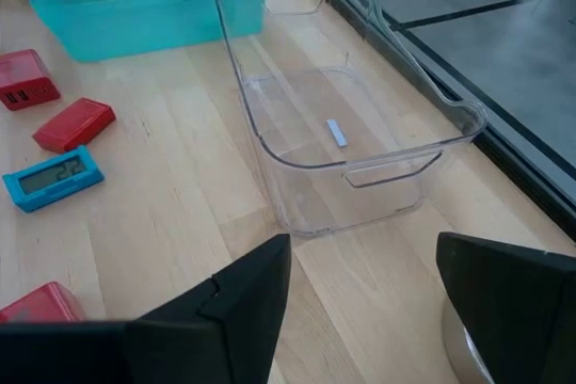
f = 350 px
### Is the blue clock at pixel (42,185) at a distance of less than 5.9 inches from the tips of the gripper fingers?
no

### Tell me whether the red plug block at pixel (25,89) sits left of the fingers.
yes

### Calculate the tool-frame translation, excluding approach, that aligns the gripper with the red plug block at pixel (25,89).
left 12.6 inches, up 1.2 inches

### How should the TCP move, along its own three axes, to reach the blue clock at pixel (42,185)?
left 10.1 inches, down 1.7 inches, forward 6.9 inches

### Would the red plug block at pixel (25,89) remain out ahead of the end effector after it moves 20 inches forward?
no

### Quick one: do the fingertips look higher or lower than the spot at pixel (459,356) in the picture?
higher

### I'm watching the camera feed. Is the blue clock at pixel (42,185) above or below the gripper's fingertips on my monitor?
above

